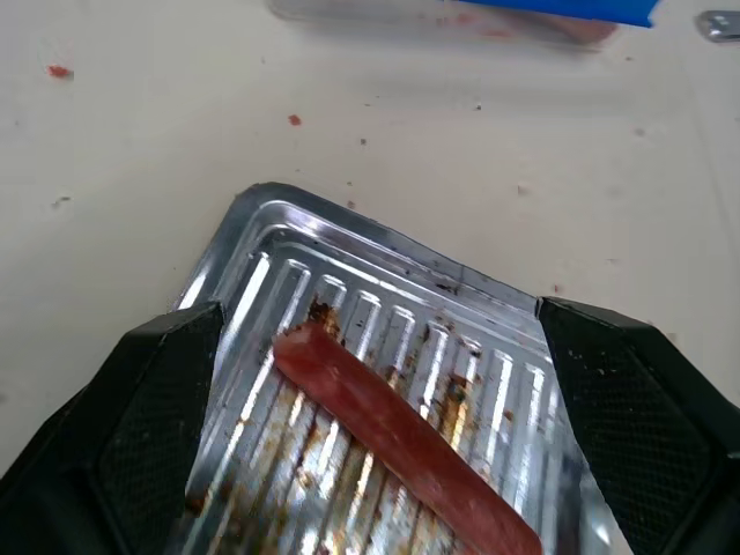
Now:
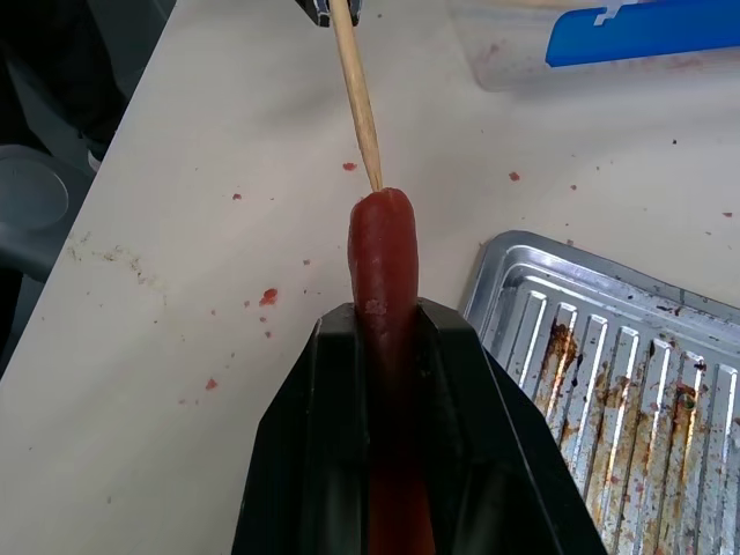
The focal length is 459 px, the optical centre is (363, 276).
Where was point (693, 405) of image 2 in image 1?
[463, 397]
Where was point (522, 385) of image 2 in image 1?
[262, 379]
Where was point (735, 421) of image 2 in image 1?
[505, 414]
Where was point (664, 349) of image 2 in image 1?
[439, 334]
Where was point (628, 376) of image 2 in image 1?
[396, 366]
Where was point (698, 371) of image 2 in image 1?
[473, 359]
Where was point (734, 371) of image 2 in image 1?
[508, 358]
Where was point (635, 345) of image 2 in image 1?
[408, 328]
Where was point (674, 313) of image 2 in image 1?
[453, 293]
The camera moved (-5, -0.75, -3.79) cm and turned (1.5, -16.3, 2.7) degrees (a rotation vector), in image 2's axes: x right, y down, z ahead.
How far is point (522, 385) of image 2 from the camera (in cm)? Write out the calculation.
Same point in image 1: (262, 379)
Lens distortion: small
With the camera's turn undone = (262, 379) rotated by (-1.5, 16.3, -2.7) degrees = (399, 391)
Shift in x = 399 - 522 = -123 px
Pixels from centre = 399 - 363 = 36 px
Depth = (focal length * move right - pixels from centre * move ahead) / shift = (459 * (-5) - 36 * (-3.79)) / (-123) = (-2295 - (-136.44)) / (-123) = -2158.56 / (-123) = 17.5 cm
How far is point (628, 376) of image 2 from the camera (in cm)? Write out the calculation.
Same point in image 1: (396, 366)
Lens distortion: small
With the camera's turn undone = (396, 366) rotated by (-1.5, 16.3, -2.7) degrees = (539, 380)
Shift in x = 539 - 628 = -89 px
Pixels from centre = 539 - 363 = 176 px
Depth = (focal length * move right - pixels from centre * move ahead) / shift = (459 * (-5) - 176 * (-3.79)) / (-89) = (-2295 - (-667.04)) / (-89) = -1627.96 / (-89) = 18.3 cm
